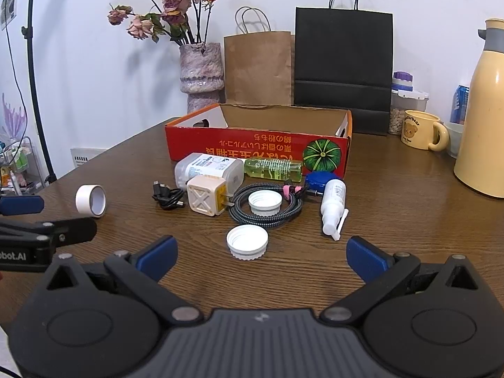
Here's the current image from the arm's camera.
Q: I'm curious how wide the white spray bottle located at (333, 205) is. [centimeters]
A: Around 3.1cm
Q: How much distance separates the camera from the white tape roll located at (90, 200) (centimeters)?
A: Around 29.2cm
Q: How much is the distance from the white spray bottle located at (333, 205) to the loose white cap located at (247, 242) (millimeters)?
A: Around 107mm
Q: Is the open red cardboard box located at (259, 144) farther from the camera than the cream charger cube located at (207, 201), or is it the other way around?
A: The open red cardboard box
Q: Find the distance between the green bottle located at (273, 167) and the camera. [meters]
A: Around 0.389m
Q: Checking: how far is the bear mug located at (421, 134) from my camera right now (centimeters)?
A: Around 52.3cm
